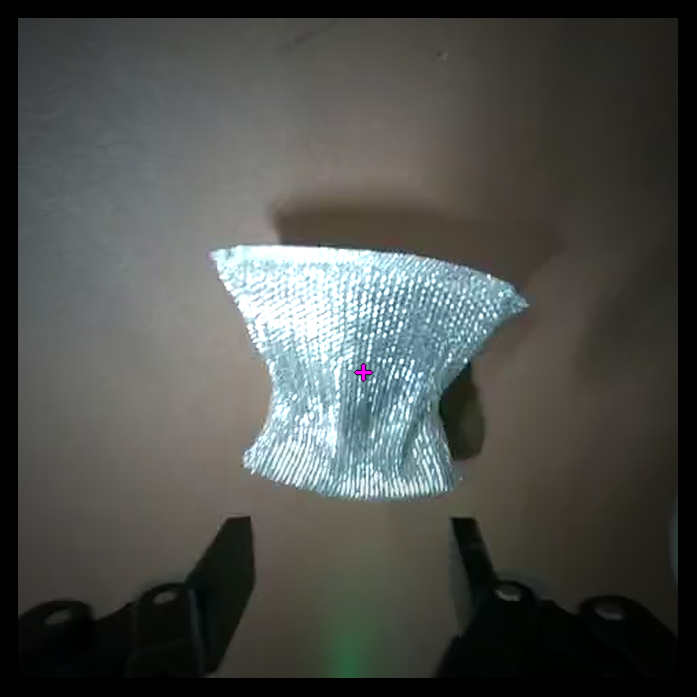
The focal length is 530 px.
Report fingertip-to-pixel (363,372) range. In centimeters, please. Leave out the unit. 4.8
